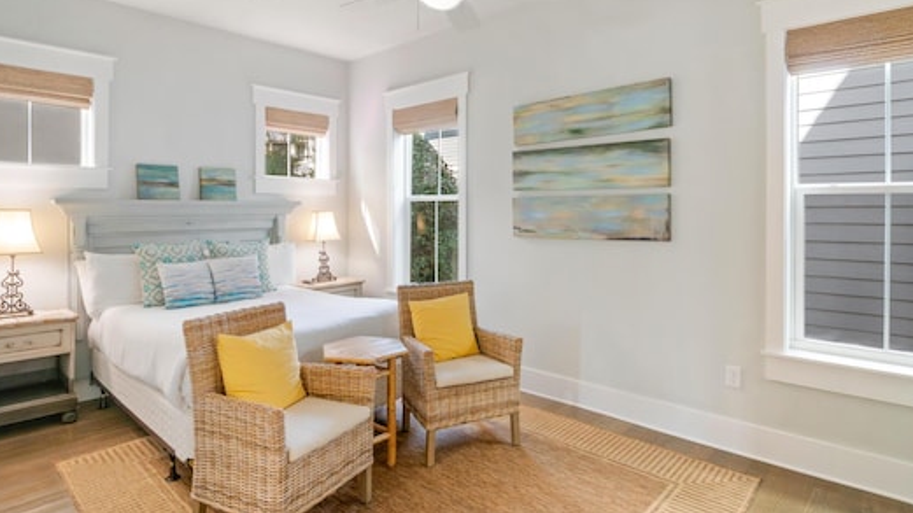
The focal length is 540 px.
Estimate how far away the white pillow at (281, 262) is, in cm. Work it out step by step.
Edges: (280, 243), (281, 286)
Actual size ≈ 36.7 cm
Size in pixels = √((281 - 280)² + (286 - 243)²) = 43 px
Depth = focal length · actual size / size in pixels = 540 · 36.7 / 43 = 460.9 cm
